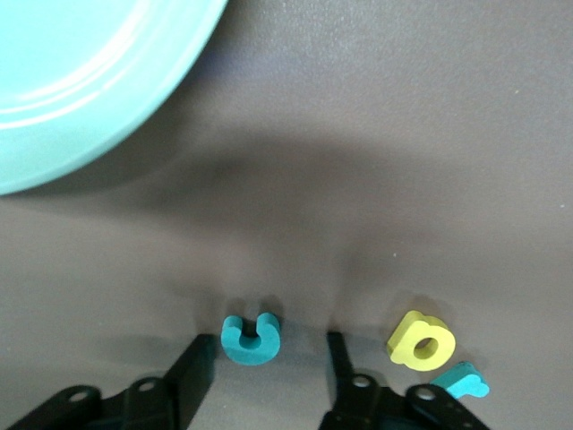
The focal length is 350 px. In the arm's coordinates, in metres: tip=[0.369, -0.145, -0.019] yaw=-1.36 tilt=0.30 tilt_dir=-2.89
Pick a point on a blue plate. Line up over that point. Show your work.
Blue plate: pixel (90, 66)
Going straight down, the gripper lands at: (267, 350)
Offset right in the image ≈ -0.048 m
Offset up in the image ≈ 0.124 m
Image right, in the arm's axes = (cos(yaw), sin(yaw)) = (cos(-1.36), sin(-1.36)) = (0.209, -0.978)
Image up, in the arm's axes = (-sin(yaw), cos(yaw)) = (0.978, 0.209)
Move = offset right × image right + offset up × image up = -0.048 × (0.209, -0.978) + 0.124 × (0.978, 0.209) = (0.111, 0.073) m
New position = tip + move = (0.369, -0.145) + (0.111, 0.073) = (0.480, -0.072) m
Distance to move = √(0.111² + 0.073²) = 0.133 m
Lined up to begin with (within 0.02 m)? 0.133 ≥ 0.02, so no
